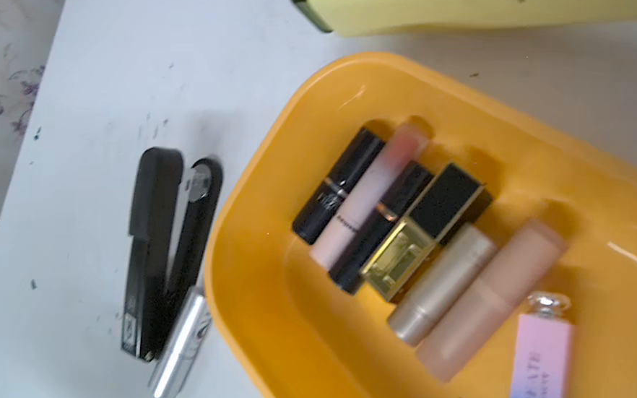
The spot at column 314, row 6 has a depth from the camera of 296 mm.
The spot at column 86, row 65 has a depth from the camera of 544 mm.
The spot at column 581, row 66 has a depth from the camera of 270 mm.
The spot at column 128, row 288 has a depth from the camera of 346 mm.
